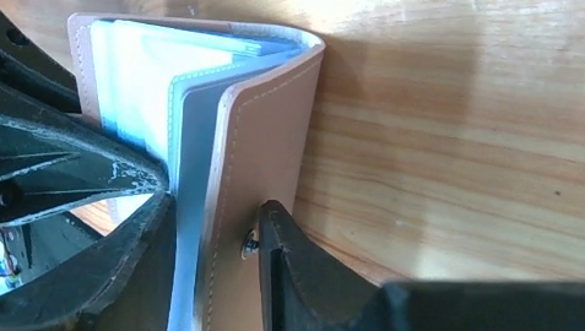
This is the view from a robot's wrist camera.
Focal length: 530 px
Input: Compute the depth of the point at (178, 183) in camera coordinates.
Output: 13.5 centimeters
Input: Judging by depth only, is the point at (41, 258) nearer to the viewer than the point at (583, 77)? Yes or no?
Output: no
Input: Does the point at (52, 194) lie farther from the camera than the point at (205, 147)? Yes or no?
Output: yes
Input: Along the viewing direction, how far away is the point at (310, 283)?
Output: 8.5 centimeters
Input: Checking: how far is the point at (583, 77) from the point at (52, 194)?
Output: 19.4 centimeters
